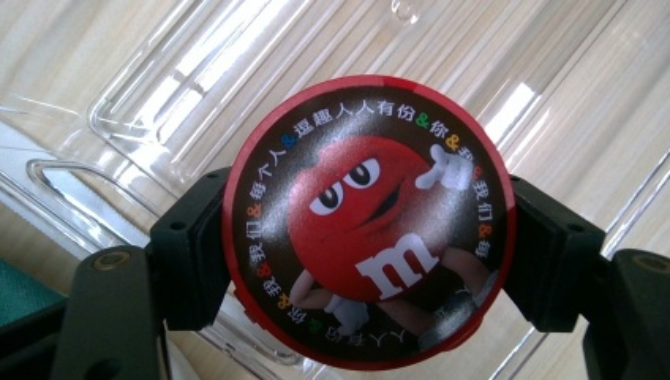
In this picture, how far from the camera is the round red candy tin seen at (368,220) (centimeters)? 7.3 centimeters
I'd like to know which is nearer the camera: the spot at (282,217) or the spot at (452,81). the spot at (282,217)
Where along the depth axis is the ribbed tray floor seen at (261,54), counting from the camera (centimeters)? 15.1 centimeters
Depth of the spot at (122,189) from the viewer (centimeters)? 14.9 centimeters
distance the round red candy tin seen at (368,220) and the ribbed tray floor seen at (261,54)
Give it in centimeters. 11.0 centimeters
